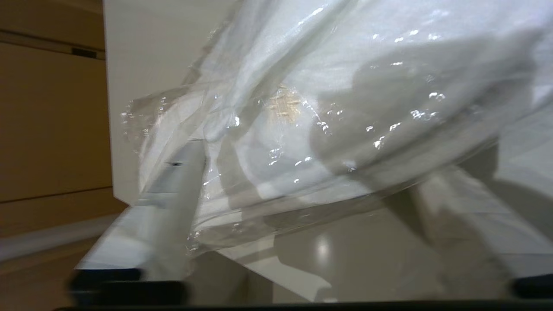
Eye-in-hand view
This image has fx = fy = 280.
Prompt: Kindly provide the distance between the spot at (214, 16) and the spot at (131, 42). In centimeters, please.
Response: 13.1 cm

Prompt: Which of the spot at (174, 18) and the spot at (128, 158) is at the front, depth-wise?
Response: the spot at (174, 18)

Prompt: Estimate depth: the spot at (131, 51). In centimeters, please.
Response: 27.8 cm

